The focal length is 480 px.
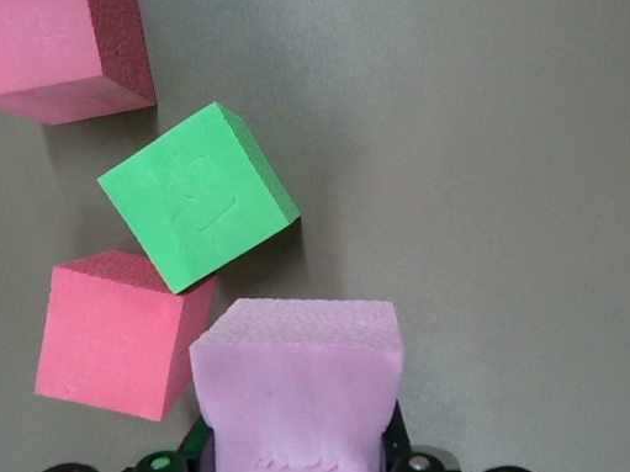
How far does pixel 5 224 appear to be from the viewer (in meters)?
0.273

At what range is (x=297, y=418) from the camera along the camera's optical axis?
132 millimetres

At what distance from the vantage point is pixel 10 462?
28.7cm

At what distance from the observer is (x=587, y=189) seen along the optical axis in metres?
0.259

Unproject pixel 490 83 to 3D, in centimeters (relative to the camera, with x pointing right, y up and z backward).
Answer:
(9.4, 8.2, -25.6)

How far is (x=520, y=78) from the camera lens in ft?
0.836

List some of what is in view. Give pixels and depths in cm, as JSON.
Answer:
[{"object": "green cube", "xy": [196, 195], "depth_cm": 20.6}, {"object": "pale pink block", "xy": [298, 383], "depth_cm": 13.0}]

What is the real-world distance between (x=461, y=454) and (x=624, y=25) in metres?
0.255

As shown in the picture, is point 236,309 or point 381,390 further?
point 236,309

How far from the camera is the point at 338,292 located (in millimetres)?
270

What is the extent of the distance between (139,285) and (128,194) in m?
0.041

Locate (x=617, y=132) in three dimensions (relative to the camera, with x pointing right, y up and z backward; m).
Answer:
(0.165, 0.056, -0.256)

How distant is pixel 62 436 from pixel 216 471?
7.86 inches

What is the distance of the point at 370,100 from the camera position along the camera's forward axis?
25.9 cm

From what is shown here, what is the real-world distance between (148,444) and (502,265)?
0.765 feet

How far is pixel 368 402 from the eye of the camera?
0.426 feet

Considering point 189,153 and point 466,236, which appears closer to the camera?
point 189,153
